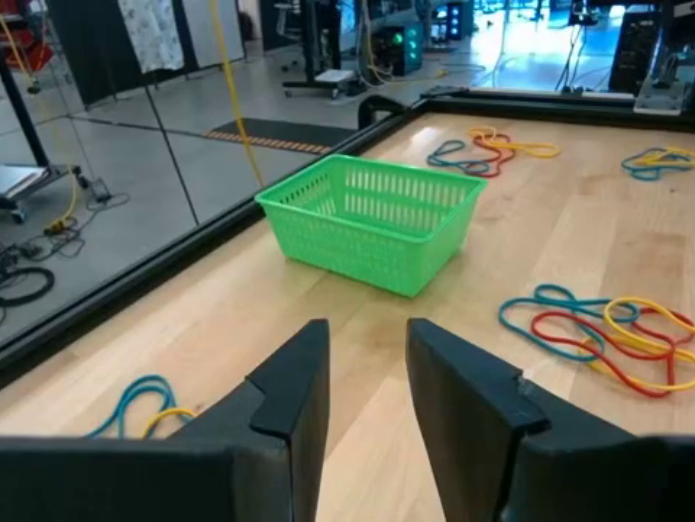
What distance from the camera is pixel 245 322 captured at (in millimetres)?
330

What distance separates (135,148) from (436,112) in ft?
10.96

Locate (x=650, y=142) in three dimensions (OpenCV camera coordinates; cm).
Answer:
(35.9, -14.0, 57.3)

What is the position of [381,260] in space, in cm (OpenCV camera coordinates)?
(2.3, 0.0, 32.9)

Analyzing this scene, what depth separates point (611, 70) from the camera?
343.4cm

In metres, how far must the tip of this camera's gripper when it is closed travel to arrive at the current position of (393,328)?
0.21

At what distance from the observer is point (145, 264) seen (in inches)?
14.70

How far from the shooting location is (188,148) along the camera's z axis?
3397 millimetres

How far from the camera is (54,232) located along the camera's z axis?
2.36 meters

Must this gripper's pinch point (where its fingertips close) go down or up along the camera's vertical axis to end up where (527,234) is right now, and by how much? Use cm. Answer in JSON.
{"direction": "up", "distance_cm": 4.3}

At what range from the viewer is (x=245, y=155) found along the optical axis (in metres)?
3.18

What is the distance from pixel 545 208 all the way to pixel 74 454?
1.539 ft

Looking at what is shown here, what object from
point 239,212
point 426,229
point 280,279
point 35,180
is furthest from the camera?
point 35,180

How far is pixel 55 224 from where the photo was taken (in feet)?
7.88

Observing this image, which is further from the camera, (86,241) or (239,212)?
(86,241)

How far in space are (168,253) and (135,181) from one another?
9.382ft

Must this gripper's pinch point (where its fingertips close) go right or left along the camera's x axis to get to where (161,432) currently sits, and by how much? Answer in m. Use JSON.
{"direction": "left", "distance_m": 0.107}

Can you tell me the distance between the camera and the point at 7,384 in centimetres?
28.8

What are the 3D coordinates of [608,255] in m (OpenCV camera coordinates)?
(0.202, -0.004, 0.373)

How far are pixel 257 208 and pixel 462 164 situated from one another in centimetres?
24.6

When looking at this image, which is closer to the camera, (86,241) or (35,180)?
(86,241)

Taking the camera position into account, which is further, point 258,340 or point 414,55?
point 414,55

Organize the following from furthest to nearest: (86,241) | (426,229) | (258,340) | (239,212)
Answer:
(86,241) > (239,212) > (426,229) > (258,340)

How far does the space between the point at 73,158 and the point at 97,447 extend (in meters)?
3.93

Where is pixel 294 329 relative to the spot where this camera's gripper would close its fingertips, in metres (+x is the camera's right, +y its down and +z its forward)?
(-0.041, 0.027, 0.211)

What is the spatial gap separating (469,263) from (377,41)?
484.9 centimetres

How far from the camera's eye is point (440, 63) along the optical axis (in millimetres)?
5003
